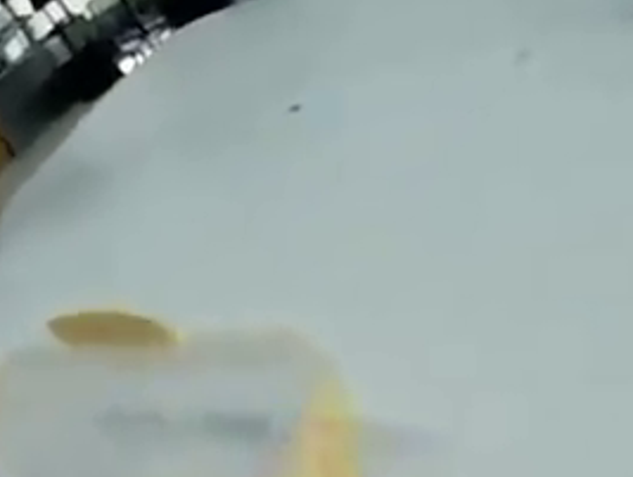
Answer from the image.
Prompt: If you measured from the camera, how much farther would point <98, 217> be than point <600, 257>? Answer in a sentence.
Response: It's 24.9 cm deeper.

Prompt: Tell me if point <532, 380> is farther away than point <110, 46>. True or false?
Response: false

Prompt: Next: depth of point <65, 13> minus depth of point <548, 290>. Answer in a sentence.
Response: It's 432.9 cm farther away.

Prompt: What's the z-distance of point <41, 79> from the camera? Tell me briefly.
Response: About 446.6 cm.

